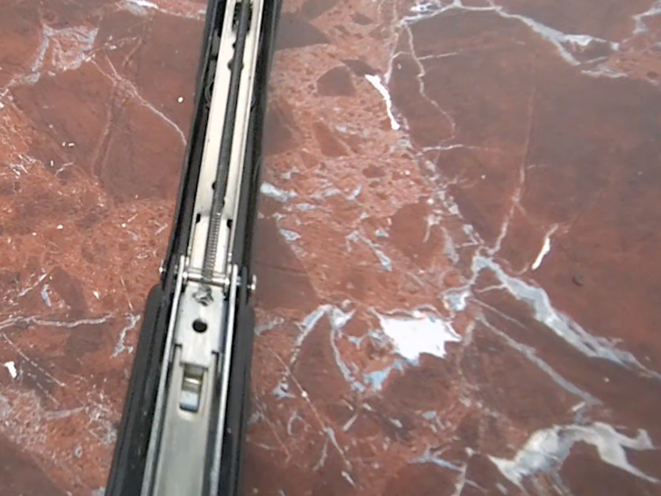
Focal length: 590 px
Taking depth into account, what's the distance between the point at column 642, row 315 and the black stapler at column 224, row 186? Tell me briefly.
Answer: Estimated: 0.129 m.
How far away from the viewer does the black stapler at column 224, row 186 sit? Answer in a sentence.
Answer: It's 0.174 m away.
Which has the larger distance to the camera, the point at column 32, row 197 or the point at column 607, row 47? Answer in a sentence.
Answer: It would be the point at column 607, row 47.
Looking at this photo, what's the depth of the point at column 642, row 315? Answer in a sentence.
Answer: I'd say 0.220 m.
